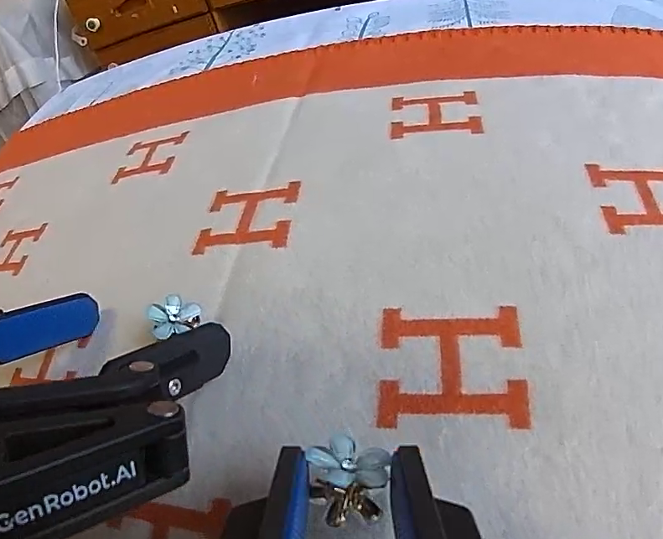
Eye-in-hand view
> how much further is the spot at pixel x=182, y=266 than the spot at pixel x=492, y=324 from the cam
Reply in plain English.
That's about 6.1 centimeters.
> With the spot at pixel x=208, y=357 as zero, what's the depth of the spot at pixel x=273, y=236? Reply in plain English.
The gap is 5.7 centimeters.
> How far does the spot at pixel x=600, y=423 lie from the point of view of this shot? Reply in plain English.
Depth: 12.8 centimeters.
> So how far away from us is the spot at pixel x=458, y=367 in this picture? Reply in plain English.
I'd estimate 15.4 centimeters.
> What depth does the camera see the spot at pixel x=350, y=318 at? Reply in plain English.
Somewhere near 17.8 centimeters.
